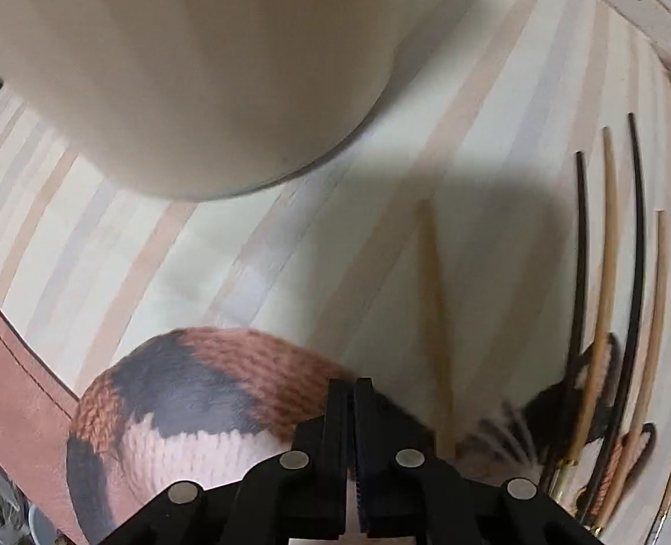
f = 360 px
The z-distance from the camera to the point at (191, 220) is 13.7 cm.
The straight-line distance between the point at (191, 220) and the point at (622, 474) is 25.3 cm.
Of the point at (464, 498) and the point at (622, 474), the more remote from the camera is the point at (622, 474).
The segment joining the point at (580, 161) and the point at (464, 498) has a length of 17.7 cm.
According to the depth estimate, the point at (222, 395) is 12.6 cm from the camera.
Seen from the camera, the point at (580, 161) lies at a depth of 15.2 cm.
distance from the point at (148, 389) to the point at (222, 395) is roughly 3.3 cm
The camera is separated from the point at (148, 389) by 12.5 cm.
